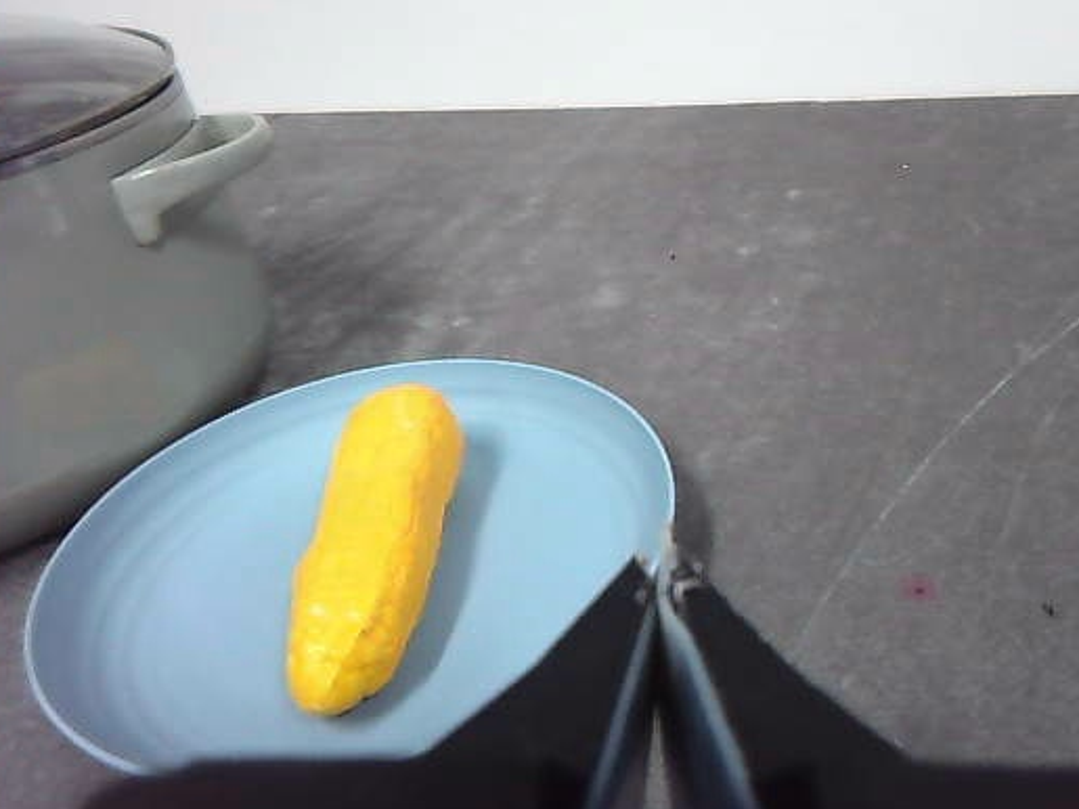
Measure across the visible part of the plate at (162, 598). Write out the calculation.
Physical span ≈ 19.1 cm
Edge pixels: (40, 581), (659, 545)
Span in pixels = √((659 - 40)² + (581 - 545)²) = 620 px
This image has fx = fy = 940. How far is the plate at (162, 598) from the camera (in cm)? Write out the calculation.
Distance from the camera = focal length × physical span / span in pixels = 940 × 19.1 / 620 = 29.0 cm
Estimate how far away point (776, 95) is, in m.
0.734
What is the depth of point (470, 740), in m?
0.081
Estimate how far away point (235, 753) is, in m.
0.254
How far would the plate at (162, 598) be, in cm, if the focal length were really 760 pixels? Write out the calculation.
Distance from the camera = focal length × physical span / span in pixels = 760 × 19.1 / 620 = 23.4 cm
